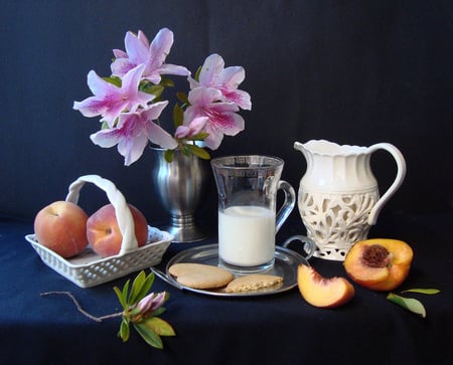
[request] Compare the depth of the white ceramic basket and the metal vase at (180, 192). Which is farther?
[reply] The metal vase.
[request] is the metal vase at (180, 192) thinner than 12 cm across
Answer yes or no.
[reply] Yes.
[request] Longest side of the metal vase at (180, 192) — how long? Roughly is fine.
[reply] 11 cm.
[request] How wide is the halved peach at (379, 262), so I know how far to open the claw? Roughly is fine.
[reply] 7 cm.
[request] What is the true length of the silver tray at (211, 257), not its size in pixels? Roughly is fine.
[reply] 18 cm.
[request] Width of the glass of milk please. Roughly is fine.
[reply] 8 cm.
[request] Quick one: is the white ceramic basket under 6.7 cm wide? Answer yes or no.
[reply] No.
